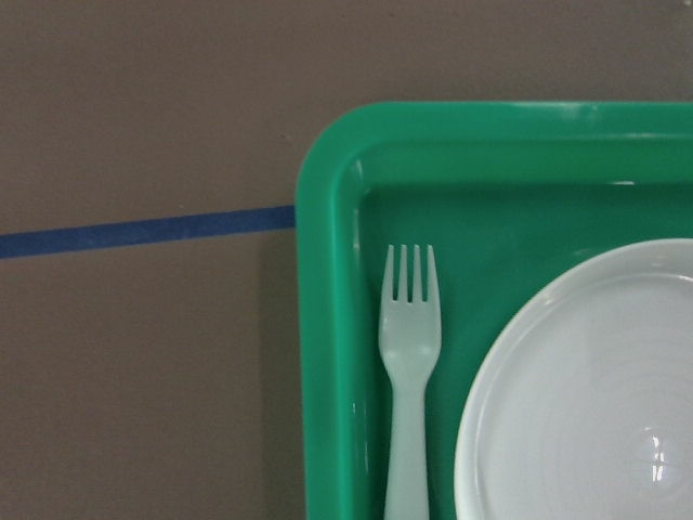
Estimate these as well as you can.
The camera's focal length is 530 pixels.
Query: The spot at (624, 439) is less than 10 cm from camera, true?
Result: No
Query: depth from camera for the spot at (204, 319)
(in cm)
Result: 24.0
Query: Estimate depth: the spot at (114, 41). (in cm)
Result: 24.2
